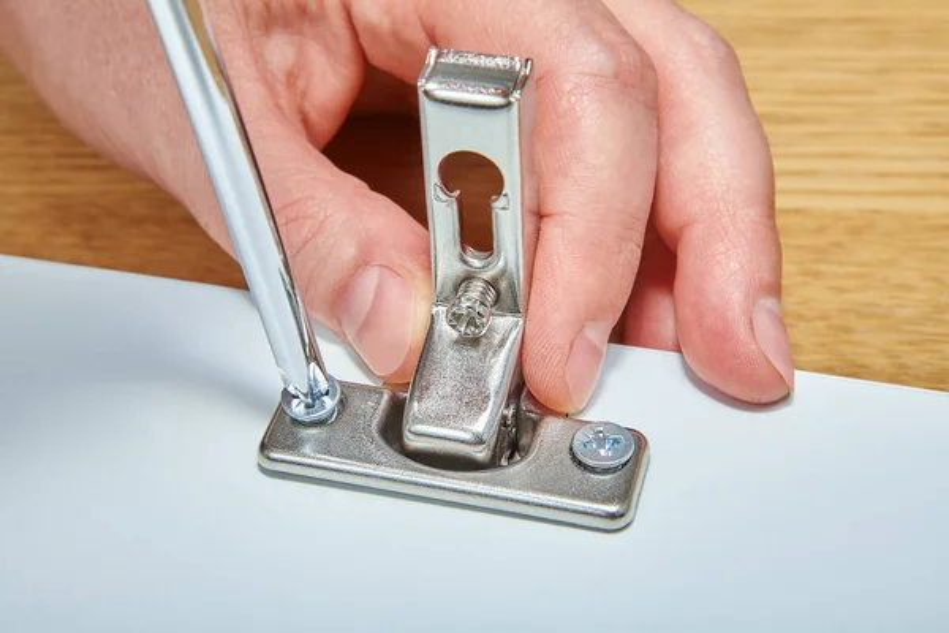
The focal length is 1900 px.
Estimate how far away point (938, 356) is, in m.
0.256
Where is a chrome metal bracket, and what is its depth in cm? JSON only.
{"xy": [473, 348], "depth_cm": 22.3}
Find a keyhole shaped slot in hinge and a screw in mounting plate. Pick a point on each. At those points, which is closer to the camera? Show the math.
Keyhole shaped slot in hinge: at (473, 198), depth ≈ 28.8 cm
Screw in mounting plate: at (603, 447), depth ≈ 21.9 cm
Comparison: 21.9 < 28.8
Answer: screw in mounting plate
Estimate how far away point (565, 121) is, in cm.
25.6
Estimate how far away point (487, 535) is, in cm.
21.4
